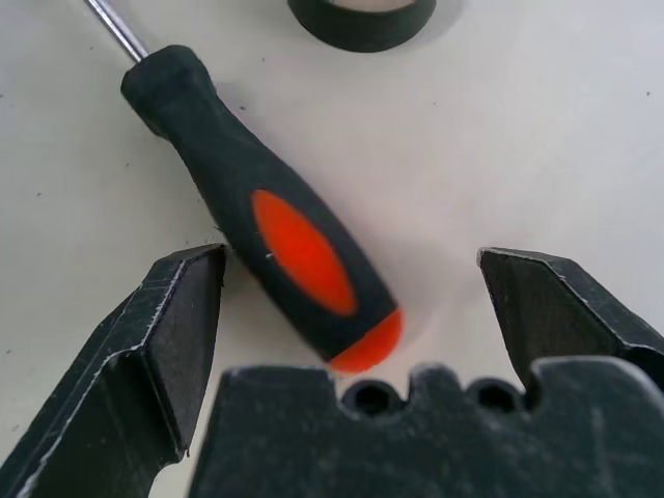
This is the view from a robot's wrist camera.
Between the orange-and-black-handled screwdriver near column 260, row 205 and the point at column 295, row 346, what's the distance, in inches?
approximately 1.4in
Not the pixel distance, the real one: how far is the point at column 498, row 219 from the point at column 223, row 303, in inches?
approximately 3.0in
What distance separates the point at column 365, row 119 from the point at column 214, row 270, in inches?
approximately 2.3in
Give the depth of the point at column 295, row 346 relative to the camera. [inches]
approximately 4.0in
